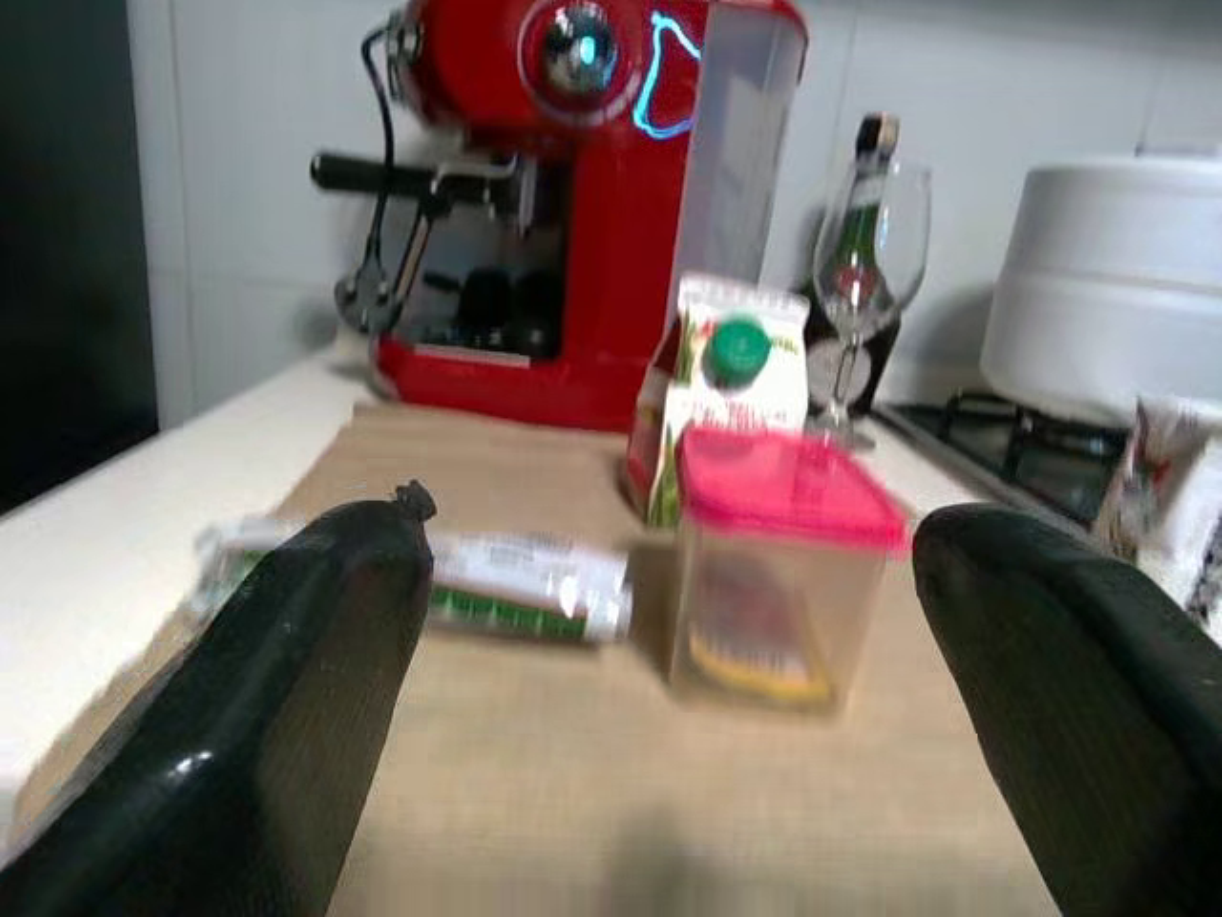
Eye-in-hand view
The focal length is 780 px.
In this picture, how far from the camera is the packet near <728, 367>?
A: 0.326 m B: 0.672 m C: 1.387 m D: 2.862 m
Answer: A
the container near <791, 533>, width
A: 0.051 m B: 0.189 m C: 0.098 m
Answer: A
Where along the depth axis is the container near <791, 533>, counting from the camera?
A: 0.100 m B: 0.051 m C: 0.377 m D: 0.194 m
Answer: D
